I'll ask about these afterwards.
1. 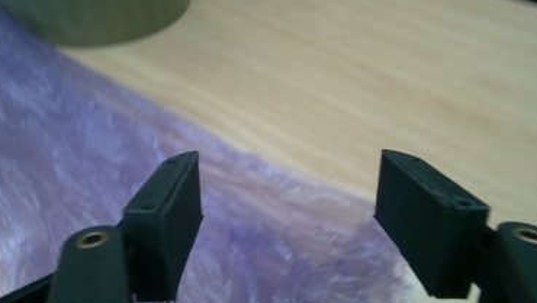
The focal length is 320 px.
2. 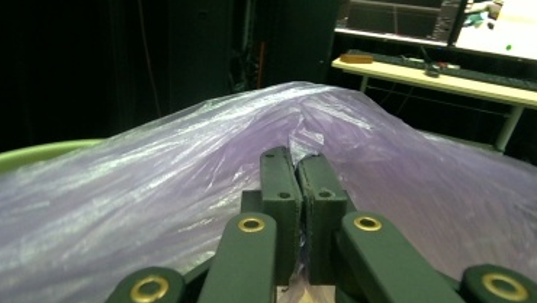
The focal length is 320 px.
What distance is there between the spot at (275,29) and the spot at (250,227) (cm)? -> 190.9 cm.
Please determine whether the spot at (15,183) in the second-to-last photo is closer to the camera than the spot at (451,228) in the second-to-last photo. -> No.
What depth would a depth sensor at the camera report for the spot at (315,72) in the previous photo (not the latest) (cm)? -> 24.8 cm.
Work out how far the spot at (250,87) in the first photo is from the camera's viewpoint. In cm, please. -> 23.0 cm.
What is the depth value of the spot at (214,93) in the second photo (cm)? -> 158.4 cm.
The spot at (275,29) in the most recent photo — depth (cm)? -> 183.3 cm.
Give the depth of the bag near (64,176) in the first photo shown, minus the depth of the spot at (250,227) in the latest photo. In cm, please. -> 9.9 cm.
